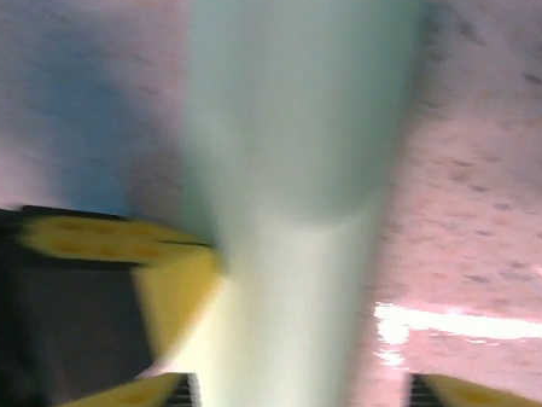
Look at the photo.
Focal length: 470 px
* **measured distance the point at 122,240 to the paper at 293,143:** 7 centimeters
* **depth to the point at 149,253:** 16 centimeters
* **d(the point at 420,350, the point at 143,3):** 15 centimeters
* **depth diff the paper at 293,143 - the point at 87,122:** -5 centimeters
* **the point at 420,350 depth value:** 15 centimeters
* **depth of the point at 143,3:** 17 centimeters
